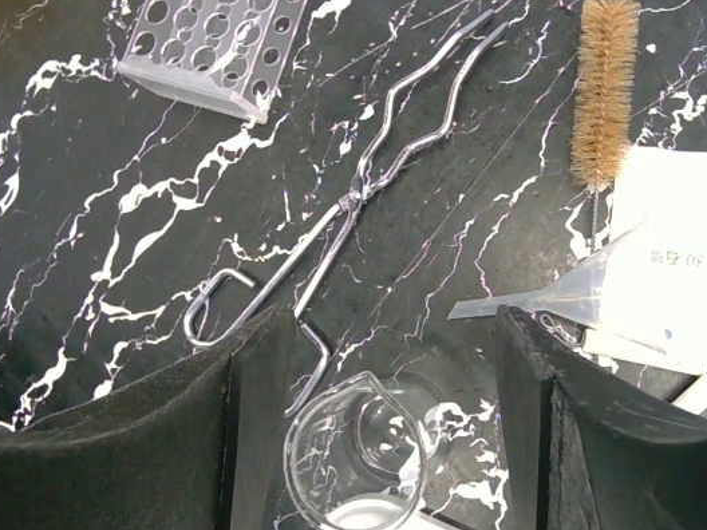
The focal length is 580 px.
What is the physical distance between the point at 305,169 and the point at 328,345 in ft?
0.314

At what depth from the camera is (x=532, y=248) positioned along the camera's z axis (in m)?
0.276

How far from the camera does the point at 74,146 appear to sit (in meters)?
0.369

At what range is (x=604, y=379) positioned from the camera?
0.090m

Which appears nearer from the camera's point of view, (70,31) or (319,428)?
(319,428)

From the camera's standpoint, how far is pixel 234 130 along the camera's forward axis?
0.336 metres

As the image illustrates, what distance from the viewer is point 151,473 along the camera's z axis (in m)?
0.072

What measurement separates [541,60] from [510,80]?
0.018 metres

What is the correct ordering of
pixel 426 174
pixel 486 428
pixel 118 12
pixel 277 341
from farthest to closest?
pixel 118 12 → pixel 426 174 → pixel 486 428 → pixel 277 341

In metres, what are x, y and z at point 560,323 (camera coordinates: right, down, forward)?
(0.098, 0.027, 0.264)

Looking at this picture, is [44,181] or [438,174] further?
[44,181]

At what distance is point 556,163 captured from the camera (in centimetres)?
27.6

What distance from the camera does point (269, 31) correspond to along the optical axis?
1.073 feet

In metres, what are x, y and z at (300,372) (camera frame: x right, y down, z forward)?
(-0.026, 0.056, 0.308)

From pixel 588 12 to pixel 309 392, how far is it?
23.1cm

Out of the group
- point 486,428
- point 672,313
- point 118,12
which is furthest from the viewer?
point 118,12

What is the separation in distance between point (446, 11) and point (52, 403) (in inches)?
12.31

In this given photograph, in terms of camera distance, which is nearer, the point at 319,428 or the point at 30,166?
the point at 319,428

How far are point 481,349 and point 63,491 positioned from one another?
24.2cm

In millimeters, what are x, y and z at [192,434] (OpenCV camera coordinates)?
(-22, 23, 84)

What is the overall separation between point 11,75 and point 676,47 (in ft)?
1.295

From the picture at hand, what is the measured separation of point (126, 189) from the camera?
13.94 inches

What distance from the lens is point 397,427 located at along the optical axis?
0.289 meters
